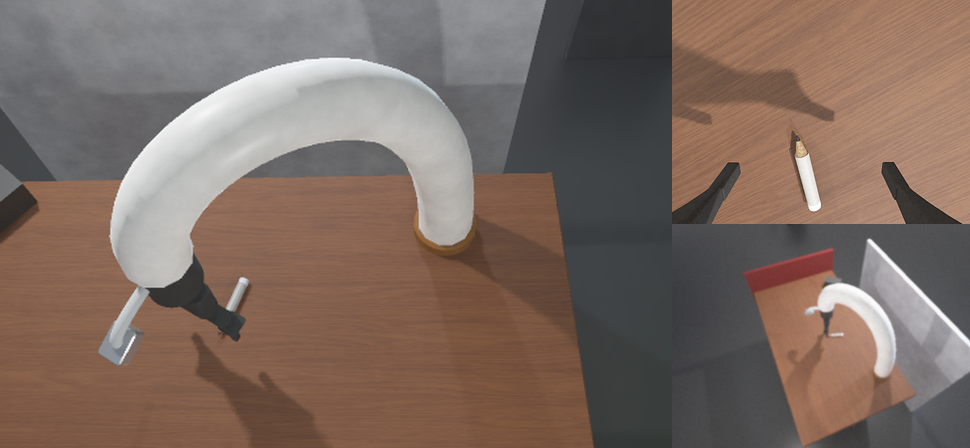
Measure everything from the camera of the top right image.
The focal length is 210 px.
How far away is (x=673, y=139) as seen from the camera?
0.19 metres

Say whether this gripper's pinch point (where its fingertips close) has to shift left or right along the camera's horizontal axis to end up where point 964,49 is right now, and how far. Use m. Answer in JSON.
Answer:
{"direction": "right", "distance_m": 0.131}

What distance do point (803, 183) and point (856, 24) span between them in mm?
155

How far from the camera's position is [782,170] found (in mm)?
214

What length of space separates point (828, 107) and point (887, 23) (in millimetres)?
86

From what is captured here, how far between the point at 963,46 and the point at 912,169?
0.421ft

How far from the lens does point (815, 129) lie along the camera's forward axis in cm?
19.8

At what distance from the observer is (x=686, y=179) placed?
0.21m

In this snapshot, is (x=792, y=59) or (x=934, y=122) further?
(x=934, y=122)

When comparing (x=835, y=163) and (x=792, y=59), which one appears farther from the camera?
(x=835, y=163)

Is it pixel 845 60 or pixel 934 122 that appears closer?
pixel 845 60

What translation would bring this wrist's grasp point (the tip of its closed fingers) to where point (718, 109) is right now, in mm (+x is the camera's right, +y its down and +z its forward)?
(-85, -43, 39)

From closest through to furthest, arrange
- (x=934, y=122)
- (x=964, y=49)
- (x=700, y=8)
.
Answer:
1. (x=700, y=8)
2. (x=964, y=49)
3. (x=934, y=122)

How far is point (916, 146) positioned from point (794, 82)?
139 millimetres

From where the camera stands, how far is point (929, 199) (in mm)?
239

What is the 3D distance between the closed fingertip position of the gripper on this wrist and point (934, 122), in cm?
13.4

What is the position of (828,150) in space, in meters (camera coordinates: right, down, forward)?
(0.008, 0.039, 0.208)

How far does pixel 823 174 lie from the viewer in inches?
8.58

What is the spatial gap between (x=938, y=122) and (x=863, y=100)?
0.08 m

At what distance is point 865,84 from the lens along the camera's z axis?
0.605 feet

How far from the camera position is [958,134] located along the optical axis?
208 mm

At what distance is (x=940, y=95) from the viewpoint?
0.630 ft

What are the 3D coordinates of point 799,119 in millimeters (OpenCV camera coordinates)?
(-20, 7, 194)

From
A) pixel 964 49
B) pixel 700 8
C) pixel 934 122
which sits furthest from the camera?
pixel 934 122

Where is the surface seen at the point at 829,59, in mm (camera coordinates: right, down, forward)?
(7, -45, 175)
